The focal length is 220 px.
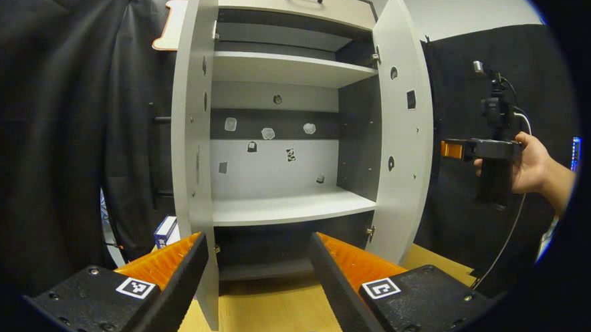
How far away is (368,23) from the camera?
1.584 feet

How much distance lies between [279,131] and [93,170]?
66.4cm

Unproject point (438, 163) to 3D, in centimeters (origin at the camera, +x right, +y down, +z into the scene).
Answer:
(64.3, 1.2, 80.4)

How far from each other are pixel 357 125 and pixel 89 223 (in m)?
0.957

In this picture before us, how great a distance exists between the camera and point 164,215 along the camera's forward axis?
723 mm

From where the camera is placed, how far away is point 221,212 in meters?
0.504

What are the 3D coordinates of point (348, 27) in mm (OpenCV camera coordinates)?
(174, -440, 479)

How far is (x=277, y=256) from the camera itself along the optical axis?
0.603 metres

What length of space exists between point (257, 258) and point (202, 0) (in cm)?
68.6

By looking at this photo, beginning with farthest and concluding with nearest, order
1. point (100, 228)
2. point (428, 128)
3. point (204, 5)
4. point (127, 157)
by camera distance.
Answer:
1. point (127, 157)
2. point (100, 228)
3. point (428, 128)
4. point (204, 5)

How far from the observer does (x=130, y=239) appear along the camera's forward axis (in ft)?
2.070

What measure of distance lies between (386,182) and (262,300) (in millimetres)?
533

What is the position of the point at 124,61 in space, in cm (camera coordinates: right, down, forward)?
(-62.7, -43.3, 50.8)

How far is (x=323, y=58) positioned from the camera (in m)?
0.726

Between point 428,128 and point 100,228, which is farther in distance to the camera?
point 100,228

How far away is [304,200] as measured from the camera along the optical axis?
65.7 centimetres

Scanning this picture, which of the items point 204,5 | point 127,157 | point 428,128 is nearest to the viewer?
point 204,5

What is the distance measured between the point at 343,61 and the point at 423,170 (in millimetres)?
528

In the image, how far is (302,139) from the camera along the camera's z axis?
2.470 ft

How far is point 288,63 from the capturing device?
1.592 feet

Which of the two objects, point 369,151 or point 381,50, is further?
point 369,151

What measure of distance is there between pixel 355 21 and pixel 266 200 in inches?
26.16

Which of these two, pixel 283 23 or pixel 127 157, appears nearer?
pixel 283 23
